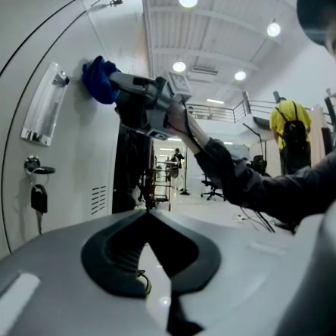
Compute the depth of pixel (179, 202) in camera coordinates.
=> 223.1 centimetres
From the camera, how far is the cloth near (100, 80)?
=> 13.9 centimetres
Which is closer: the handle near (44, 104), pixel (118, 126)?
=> the handle near (44, 104)
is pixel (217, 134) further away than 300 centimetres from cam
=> yes
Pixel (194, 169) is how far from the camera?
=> 344.8 centimetres
